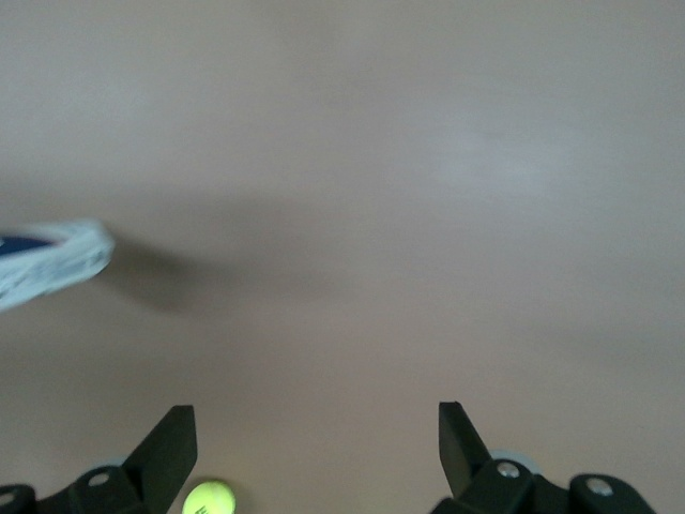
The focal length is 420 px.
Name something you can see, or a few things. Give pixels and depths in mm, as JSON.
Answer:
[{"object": "can", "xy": [48, 260], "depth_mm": 379}]

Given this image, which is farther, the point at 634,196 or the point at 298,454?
the point at 298,454

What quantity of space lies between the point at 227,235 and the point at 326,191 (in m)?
0.140

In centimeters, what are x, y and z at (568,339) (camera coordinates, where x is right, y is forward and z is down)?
(29.5, 54.3, 10.7)

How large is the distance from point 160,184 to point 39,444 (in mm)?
435

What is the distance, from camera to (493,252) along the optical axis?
1.718 ft

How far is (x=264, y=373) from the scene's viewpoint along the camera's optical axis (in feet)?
1.869

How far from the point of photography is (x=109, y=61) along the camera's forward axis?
0.492 meters

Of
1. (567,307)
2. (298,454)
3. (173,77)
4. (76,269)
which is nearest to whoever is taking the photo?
(76,269)

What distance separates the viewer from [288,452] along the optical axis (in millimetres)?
593

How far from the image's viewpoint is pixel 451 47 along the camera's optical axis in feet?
1.565

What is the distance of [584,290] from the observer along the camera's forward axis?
529 mm

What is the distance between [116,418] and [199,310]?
21.4cm

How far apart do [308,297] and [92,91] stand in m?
0.367

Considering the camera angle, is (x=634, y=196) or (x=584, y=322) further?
(x=584, y=322)

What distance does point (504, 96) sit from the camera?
1.594 feet

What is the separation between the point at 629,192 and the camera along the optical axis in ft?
1.648

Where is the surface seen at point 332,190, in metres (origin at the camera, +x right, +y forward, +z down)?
(-0.016, 0.516, -0.085)
